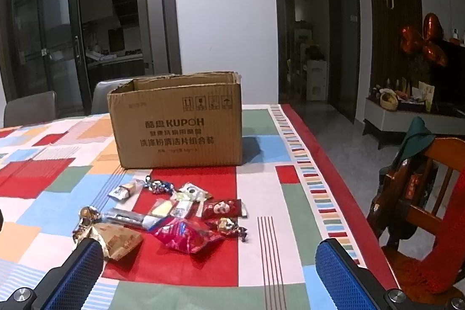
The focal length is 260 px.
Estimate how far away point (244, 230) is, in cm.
31.9
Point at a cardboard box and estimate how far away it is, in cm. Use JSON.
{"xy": [167, 120], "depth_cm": 43.9}
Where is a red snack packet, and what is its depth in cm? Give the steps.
Pixel: (178, 234)
Endpoints: (180, 251), (192, 223)
Span in pixels = sqrt((192 - 180)**2 + (251 - 223)**2) = 30 px
Physical span ~ 3.6 cm
Depth = focal length * physical span / span in pixels = 260 * 3.6 / 30 = 31.2 cm
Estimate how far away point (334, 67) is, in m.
3.12
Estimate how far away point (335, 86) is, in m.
3.21
